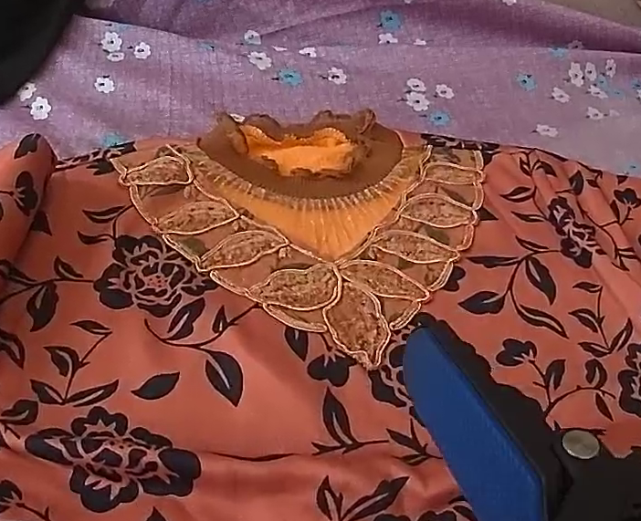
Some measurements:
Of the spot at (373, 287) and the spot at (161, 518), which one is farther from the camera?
The spot at (373, 287).

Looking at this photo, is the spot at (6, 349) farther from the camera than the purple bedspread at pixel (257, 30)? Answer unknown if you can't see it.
No.

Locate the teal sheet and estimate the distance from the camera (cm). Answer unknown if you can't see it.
unknown

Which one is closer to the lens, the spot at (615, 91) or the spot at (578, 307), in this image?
The spot at (578, 307).

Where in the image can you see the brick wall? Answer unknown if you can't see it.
unknown

